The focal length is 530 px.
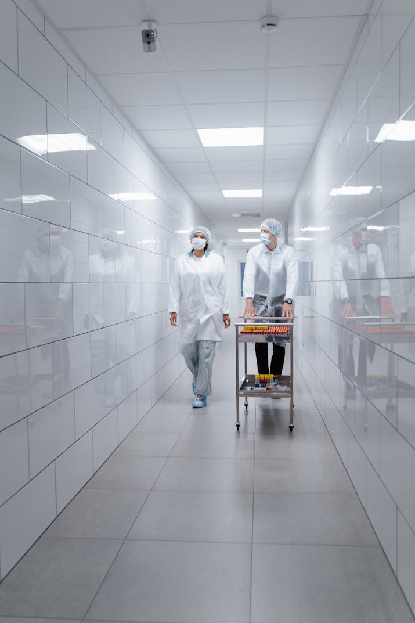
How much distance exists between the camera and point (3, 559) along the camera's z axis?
5.87 ft

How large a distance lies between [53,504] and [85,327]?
0.86 metres

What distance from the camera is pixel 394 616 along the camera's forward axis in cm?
157

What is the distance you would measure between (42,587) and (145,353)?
7.81ft

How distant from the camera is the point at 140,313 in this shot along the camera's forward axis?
154 inches

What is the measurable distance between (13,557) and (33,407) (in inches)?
20.9

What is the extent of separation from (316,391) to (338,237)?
163 cm

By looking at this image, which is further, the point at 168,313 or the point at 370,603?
the point at 168,313

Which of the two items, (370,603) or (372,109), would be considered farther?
(372,109)

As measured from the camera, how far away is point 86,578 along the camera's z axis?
1804 mm

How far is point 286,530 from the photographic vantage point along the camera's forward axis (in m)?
2.12

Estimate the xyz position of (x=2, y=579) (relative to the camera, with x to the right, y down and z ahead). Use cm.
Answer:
(-69, 91, 178)

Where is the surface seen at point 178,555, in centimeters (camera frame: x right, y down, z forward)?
(-11, 90, 195)

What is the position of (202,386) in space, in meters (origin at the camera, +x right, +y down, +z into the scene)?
(-0.04, 0.61, 4.25)

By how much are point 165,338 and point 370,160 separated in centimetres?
315

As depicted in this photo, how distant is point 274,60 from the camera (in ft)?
9.16

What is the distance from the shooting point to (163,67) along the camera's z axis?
2.90 metres

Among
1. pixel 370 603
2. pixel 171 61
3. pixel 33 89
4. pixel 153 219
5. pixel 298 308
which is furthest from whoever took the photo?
pixel 298 308

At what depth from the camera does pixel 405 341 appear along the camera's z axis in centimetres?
166

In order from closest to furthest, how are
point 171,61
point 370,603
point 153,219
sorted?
1. point 370,603
2. point 171,61
3. point 153,219

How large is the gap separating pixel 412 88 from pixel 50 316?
5.19 feet

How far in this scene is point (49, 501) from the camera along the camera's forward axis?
85.7 inches

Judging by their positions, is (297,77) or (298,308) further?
(298,308)
